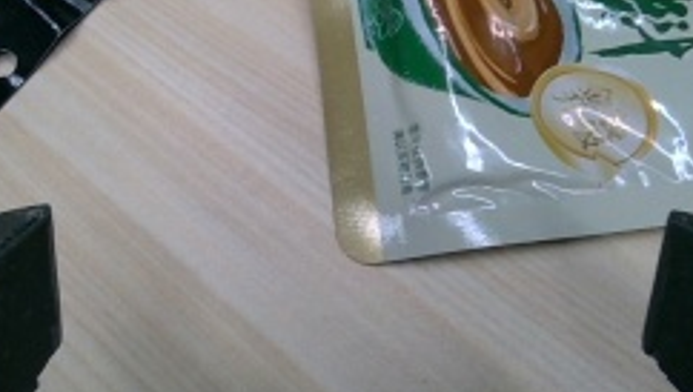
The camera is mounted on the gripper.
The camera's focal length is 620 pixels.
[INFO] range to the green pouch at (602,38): 6.4 in
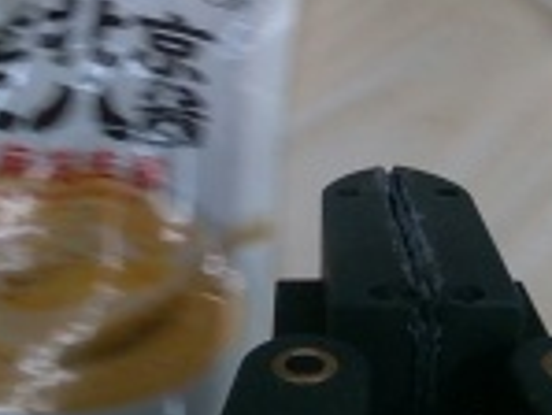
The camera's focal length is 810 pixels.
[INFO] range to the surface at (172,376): 6.1 in
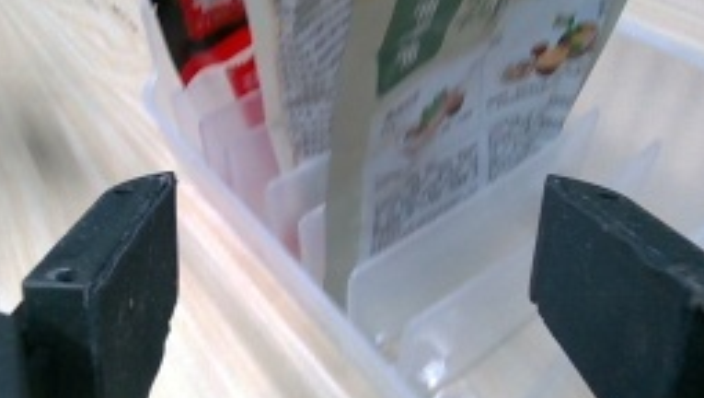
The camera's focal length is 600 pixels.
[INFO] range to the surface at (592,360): 3.4 in
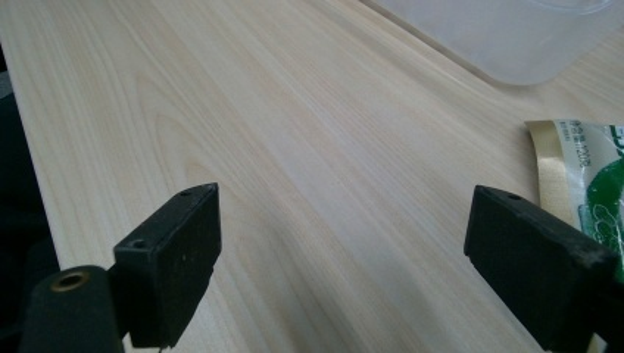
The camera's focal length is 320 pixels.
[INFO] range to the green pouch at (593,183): 5.1 in
